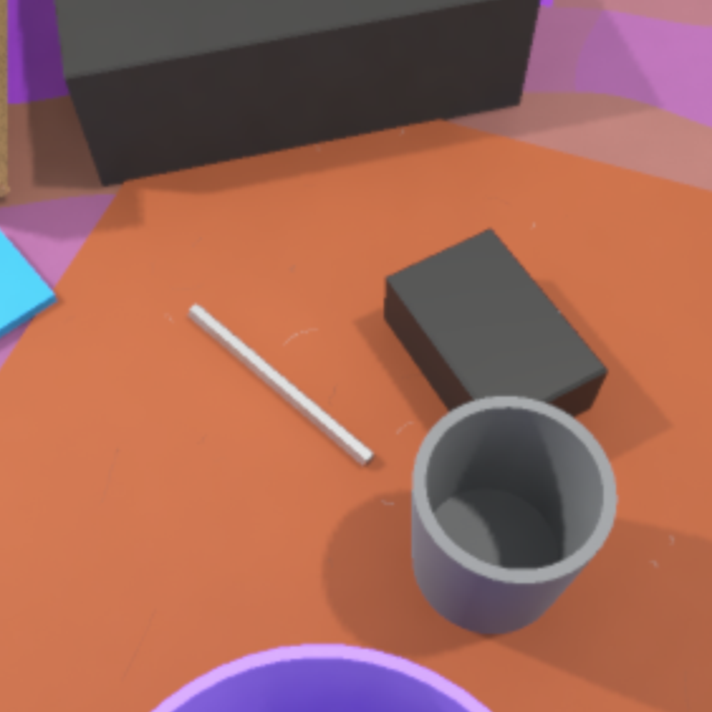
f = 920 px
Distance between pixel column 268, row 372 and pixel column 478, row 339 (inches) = 2
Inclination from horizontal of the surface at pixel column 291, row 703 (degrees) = 86
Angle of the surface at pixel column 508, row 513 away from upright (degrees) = 90
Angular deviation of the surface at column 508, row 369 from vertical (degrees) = 90
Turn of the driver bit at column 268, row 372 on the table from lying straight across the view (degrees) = 43
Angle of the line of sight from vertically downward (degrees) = 31
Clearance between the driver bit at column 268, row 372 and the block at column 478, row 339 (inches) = 1
